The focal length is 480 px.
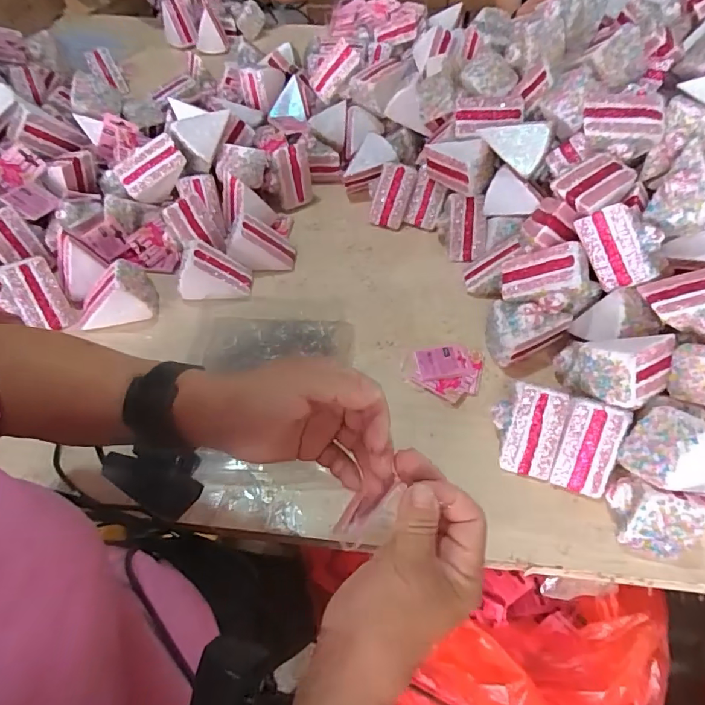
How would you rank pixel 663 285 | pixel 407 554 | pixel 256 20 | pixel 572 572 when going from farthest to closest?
1. pixel 256 20
2. pixel 663 285
3. pixel 572 572
4. pixel 407 554

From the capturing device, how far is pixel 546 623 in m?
0.55

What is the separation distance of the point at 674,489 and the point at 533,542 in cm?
12.9

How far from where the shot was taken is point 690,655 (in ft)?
3.53

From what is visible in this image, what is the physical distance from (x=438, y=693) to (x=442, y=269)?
1.695 feet

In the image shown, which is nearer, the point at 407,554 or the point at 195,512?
the point at 407,554

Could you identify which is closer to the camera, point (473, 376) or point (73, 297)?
point (473, 376)

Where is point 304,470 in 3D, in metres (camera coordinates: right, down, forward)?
(-0.050, 0.123, 0.502)

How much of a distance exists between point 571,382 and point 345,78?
0.63 m

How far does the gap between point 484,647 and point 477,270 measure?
1.454ft

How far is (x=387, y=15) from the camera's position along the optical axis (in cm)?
114.2

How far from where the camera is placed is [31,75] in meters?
0.95

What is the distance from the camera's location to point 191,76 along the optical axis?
0.94 metres

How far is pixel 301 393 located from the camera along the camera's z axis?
0.30 metres

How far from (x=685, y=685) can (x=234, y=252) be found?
1.31m

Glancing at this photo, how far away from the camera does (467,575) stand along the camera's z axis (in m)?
0.27

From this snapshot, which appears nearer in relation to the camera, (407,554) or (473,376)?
(407,554)

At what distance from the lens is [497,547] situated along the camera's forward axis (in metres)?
0.45

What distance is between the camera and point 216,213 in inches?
28.57

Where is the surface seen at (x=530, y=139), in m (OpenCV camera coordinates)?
(0.222, -0.266, 0.603)

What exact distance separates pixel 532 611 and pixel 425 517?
0.39 m

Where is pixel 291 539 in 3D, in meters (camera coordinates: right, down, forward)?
(-0.060, 0.184, 0.473)

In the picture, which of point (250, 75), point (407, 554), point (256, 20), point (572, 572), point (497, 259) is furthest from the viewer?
point (256, 20)
